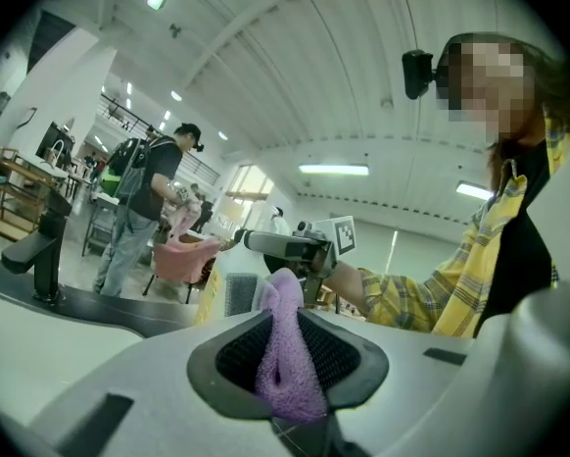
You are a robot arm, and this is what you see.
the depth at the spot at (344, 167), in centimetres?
roughly 220.0 centimetres

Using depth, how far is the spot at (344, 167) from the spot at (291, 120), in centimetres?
roughly 115.0 centimetres

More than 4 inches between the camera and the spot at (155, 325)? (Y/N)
Y

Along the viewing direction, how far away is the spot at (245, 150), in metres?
roughly 2.992 metres

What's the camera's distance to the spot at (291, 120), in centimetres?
roughly 214.2 centimetres

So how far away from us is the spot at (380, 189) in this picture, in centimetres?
roughly 286.1 centimetres

